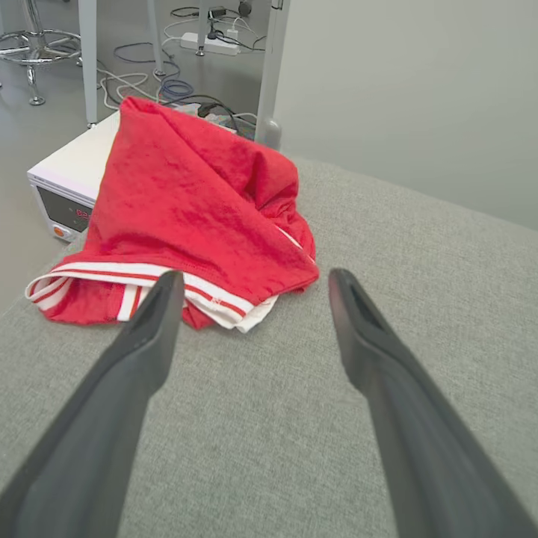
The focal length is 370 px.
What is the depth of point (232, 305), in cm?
22.7
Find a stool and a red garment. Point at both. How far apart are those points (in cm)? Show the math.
Stool: pixel (31, 53), depth: about 107.7 cm
Red garment: pixel (194, 215), depth: about 23.9 cm
Difference in the image plane: about 83.4 cm
Depth difference = 107.7 - 23.9 = 83.8 cm
Straight-line distance = sqrt(difference in the image plane^2 + depth difference^2) = sqrt(83.4^2 + 83.8^2) = 118.2 cm
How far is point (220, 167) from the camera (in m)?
0.259
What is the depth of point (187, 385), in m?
0.220
